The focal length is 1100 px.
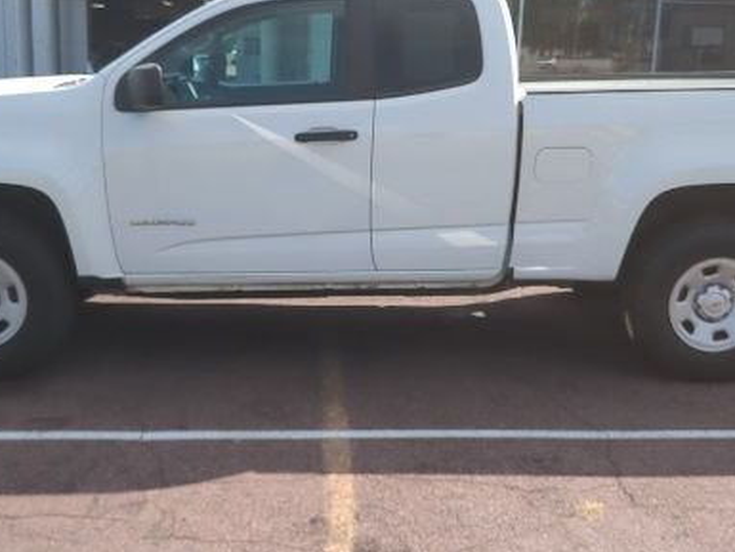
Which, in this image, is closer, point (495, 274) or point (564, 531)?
point (564, 531)

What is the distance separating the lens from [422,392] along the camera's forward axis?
5.74 meters

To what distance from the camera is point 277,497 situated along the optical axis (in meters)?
4.45

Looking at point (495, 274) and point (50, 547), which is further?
point (495, 274)

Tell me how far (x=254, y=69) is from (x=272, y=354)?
5.56 ft

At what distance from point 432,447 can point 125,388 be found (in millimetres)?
1729

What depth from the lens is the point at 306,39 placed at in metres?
5.67

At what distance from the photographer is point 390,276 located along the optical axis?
5.71 m

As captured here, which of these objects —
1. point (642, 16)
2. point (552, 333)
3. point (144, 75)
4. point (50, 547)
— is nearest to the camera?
point (50, 547)

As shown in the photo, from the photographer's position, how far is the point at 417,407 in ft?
18.1

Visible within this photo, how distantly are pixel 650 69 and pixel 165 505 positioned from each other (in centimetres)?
1413

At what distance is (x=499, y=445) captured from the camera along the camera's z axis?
503 cm

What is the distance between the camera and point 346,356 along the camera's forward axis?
635 centimetres

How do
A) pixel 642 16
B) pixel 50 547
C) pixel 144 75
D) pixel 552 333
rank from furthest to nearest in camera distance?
pixel 642 16 > pixel 552 333 > pixel 144 75 > pixel 50 547

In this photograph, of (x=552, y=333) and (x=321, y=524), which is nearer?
(x=321, y=524)

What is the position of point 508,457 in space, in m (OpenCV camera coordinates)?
(0.63, 0.80, 4.90)

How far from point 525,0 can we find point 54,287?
12.5 m

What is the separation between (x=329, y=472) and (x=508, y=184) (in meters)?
1.83

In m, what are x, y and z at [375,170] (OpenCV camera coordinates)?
(0.04, -0.53, 5.56)

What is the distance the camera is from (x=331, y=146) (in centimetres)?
552

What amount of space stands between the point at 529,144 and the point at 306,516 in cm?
232

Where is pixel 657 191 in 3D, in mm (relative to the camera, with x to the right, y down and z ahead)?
(1482, -429, 5633)

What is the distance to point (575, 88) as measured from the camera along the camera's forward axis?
5880 mm
